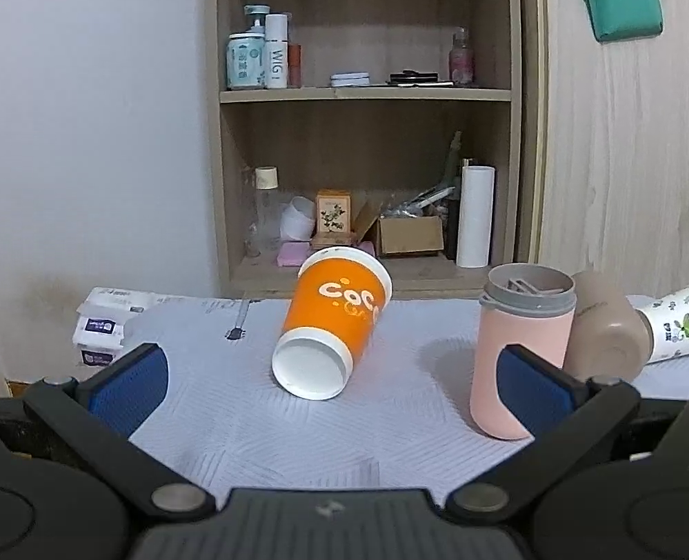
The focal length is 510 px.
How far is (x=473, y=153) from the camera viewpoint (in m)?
0.982

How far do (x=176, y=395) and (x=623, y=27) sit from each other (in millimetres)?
762

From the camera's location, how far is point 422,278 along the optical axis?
0.885m

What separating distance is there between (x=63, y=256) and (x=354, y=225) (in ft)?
2.587

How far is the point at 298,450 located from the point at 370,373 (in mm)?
118

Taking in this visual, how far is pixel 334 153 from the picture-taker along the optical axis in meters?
1.058

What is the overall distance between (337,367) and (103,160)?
1.016m

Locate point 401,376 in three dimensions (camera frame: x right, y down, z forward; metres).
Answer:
(0.048, 0.082, 0.431)

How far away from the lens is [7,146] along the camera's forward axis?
1.109 metres

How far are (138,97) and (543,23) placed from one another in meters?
0.895

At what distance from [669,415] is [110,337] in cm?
100.2

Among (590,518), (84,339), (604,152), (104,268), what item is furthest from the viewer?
(104,268)

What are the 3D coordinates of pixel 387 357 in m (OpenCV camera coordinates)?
(0.039, 0.070, 0.460)

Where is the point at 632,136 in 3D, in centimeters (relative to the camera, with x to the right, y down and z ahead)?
(46.2, -21.8, 70.6)

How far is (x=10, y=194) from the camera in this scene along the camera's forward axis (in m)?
1.155

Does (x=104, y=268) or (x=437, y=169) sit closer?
(x=437, y=169)

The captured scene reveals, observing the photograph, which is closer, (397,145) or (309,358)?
(309,358)

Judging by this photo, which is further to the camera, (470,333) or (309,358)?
(470,333)

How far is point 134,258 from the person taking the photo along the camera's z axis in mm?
1227

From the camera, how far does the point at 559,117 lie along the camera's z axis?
70.1 cm

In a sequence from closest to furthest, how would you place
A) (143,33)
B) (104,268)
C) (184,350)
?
(184,350) < (143,33) < (104,268)

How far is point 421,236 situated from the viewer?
94.7 cm

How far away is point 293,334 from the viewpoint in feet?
1.259
